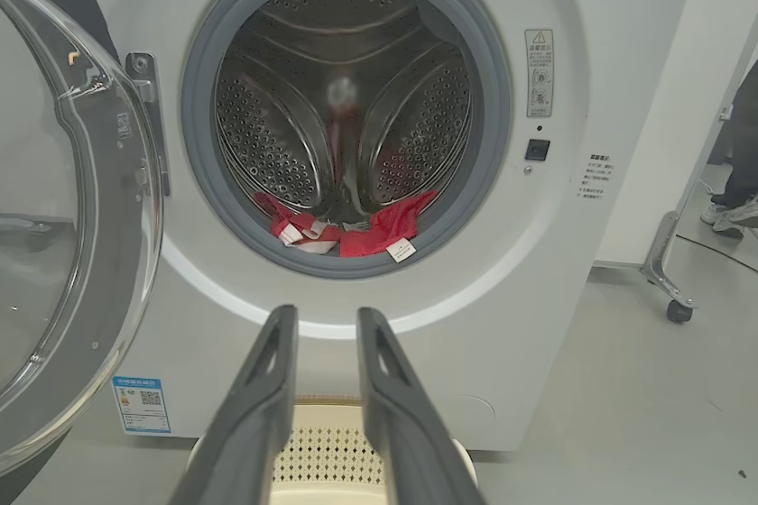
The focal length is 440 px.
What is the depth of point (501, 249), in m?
0.506
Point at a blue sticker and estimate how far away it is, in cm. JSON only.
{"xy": [139, 393], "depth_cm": 60.4}
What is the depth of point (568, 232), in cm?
49.1
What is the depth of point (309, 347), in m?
0.573
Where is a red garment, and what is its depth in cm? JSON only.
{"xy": [395, 220], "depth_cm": 54.7}
